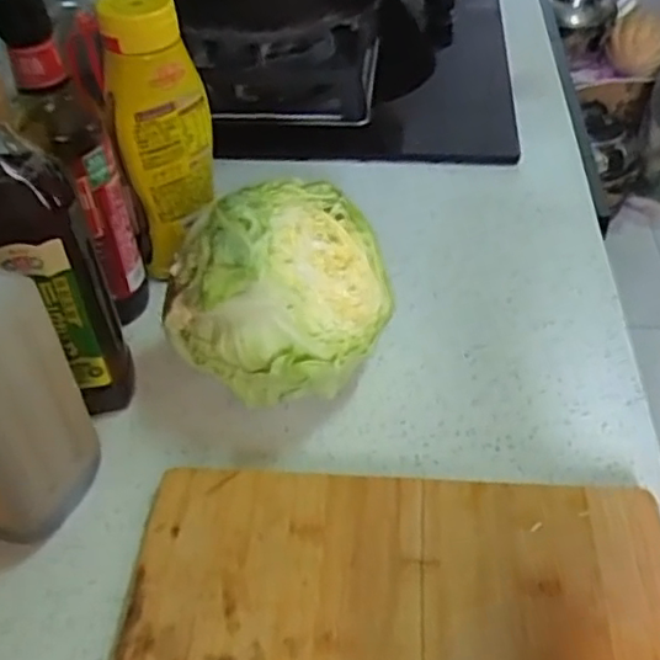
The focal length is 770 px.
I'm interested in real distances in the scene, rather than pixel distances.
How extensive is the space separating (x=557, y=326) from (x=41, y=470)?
1.253ft

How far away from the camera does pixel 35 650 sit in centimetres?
42.8

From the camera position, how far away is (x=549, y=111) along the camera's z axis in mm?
834

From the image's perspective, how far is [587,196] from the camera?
732 millimetres

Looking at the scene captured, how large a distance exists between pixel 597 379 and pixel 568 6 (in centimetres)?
171.4

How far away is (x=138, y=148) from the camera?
560 millimetres

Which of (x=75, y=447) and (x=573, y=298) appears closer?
(x=75, y=447)

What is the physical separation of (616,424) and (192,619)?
30.2 centimetres

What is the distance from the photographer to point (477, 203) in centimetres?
73.1

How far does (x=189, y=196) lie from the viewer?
607 millimetres

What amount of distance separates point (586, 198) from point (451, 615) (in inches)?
17.74

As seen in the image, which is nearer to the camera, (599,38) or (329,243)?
(329,243)

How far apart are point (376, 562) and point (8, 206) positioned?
289 mm

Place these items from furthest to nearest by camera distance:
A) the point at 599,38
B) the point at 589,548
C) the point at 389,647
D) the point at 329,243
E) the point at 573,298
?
1. the point at 599,38
2. the point at 573,298
3. the point at 329,243
4. the point at 589,548
5. the point at 389,647

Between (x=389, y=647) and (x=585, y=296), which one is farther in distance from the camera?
(x=585, y=296)

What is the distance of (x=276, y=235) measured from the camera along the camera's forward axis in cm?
48.4

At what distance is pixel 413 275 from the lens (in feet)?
2.107

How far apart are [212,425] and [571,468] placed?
24.3 cm

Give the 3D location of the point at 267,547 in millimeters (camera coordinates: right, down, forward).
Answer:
(-36, 126, 448)

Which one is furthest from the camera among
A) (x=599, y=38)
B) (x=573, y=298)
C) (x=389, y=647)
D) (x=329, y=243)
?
(x=599, y=38)

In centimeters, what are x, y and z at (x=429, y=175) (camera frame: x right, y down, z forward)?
(9.7, -15.1, 75.0)

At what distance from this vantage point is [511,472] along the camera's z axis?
50.3 cm

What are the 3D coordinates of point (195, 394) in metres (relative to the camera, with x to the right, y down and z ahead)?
(-0.098, 0.047, 0.559)
